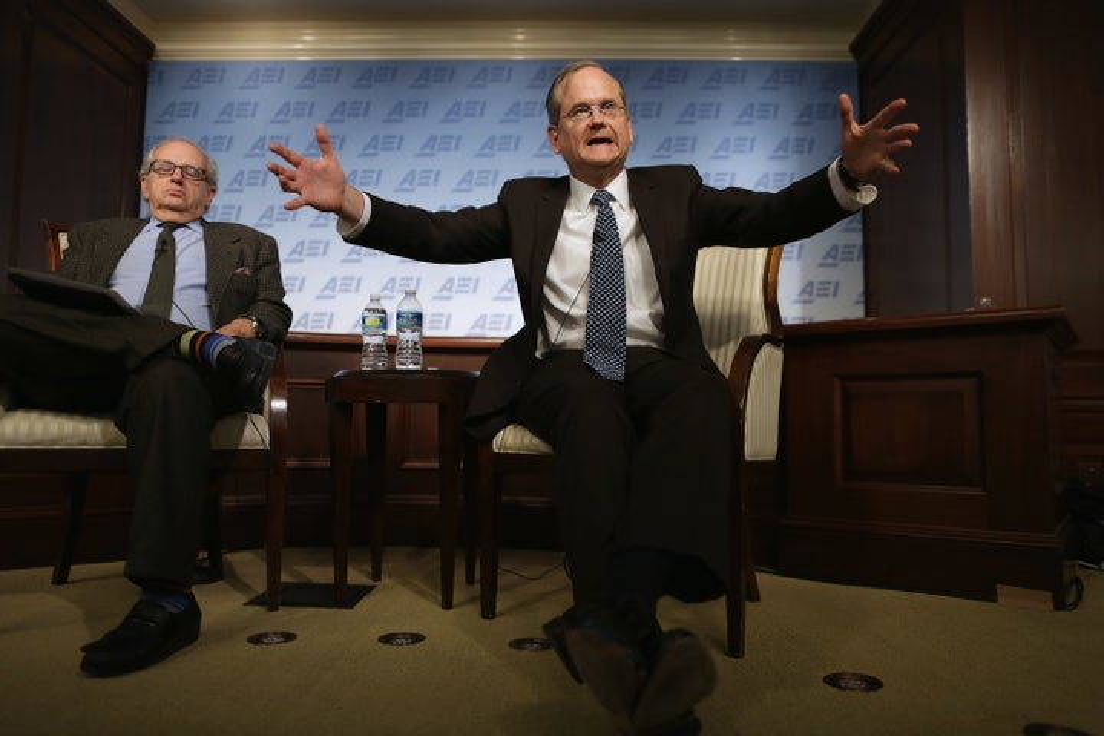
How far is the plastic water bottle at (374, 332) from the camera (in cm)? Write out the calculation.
Opposite edges: (374, 294), (374, 369)
Real size ≈ 28.1 cm
Size in the image = 369 − 294 = 75 px
Focal length ≈ 750 px
Depth = focal length × real size ÷ size in the image = 750 × 28.1 ÷ 75 = 281.0 cm
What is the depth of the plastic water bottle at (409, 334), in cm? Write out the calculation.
Opposite edges: (410, 290), (408, 369)
Real size ≈ 28.5 cm
Size in the image = √((410 − 408)² + (369 − 290)²) = 79 px
Depth = focal length × real size ÷ size in the image = 750 × 28.5 ÷ 79 = 270.6 cm
